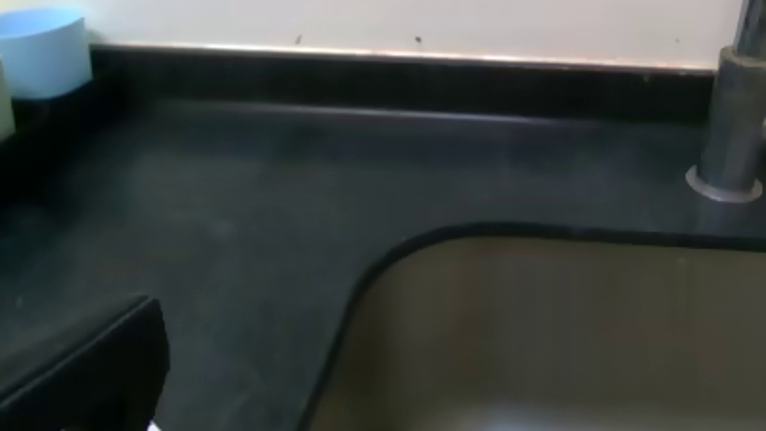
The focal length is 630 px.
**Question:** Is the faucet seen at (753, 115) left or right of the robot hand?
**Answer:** right

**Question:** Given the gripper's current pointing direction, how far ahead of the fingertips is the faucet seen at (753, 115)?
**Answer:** 0.273 meters

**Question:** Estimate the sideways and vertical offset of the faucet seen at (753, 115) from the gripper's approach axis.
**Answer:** 0.167 meters right and 0.106 meters down

